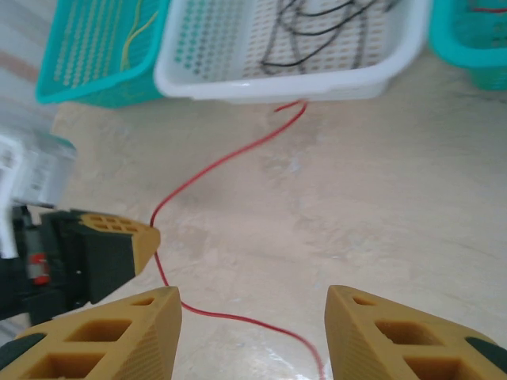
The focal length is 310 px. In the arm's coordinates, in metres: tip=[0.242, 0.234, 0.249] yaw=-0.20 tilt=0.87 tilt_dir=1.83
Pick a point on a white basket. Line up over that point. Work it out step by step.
White basket: pixel (215, 39)
Going straight down, the gripper lands at: (372, 286)
Gap right in the image ≈ -0.149 m
Gap up in the image ≈ 0.297 m
Image right, in the arm's axes = (cos(yaw), sin(yaw)) = (cos(-0.20), sin(-0.20)) = (0.980, -0.199)
Image up, in the arm's axes = (-sin(yaw), cos(yaw)) = (0.199, 0.980)
Move = gap right × image right + gap up × image up = -0.149 × (0.980, -0.199) + 0.297 × (0.199, 0.980) = (-0.087, 0.321) m
New position = tip + move = (0.242, 0.234) + (-0.087, 0.321) = (0.155, 0.555) m
Distance to move = √((-0.087)² + 0.321²) = 0.333 m
Lined up already (within 0.02 m)? 0.333 ≥ 0.02, so no
